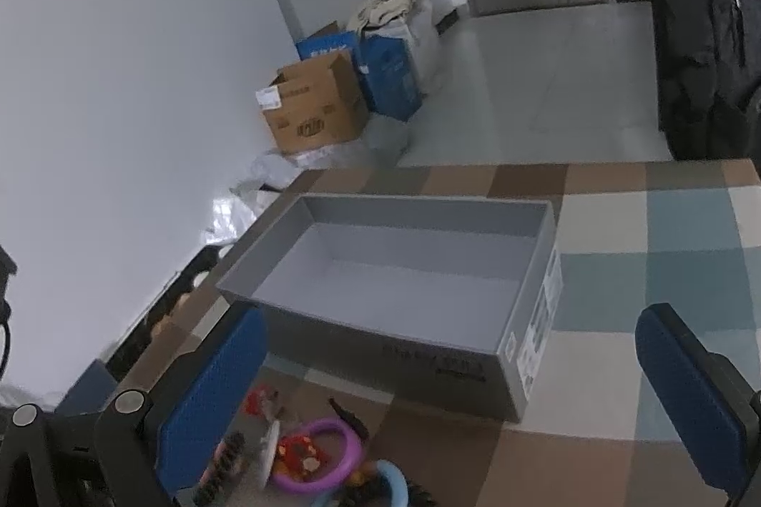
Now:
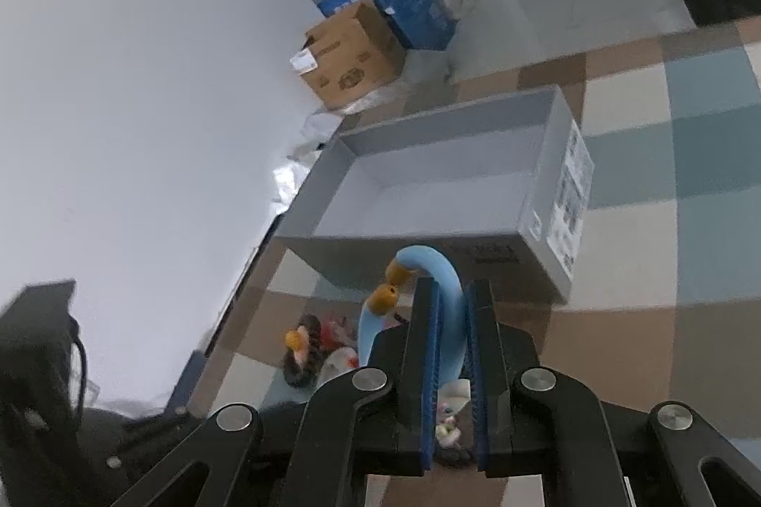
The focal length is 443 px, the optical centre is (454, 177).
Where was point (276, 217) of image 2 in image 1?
[205, 248]
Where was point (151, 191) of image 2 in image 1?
[89, 185]
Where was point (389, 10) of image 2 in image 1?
[364, 69]
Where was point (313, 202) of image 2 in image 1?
[261, 260]
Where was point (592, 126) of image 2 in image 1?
[566, 244]
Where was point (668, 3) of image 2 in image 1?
[635, 122]
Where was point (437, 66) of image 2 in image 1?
[397, 136]
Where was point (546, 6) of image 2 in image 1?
[516, 101]
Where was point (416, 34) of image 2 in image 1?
[384, 99]
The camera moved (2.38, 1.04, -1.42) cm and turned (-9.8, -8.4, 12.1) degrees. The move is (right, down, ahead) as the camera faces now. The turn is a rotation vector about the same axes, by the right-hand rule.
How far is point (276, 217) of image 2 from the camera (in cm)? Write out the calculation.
Same point in image 1: (205, 248)
Lens distortion: too large to triangulate
Estimated depth ≈ 119.1 cm
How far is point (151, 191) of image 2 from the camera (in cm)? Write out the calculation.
Same point in image 1: (89, 185)
Lens distortion: too large to triangulate
Estimated depth ≈ 90.5 cm
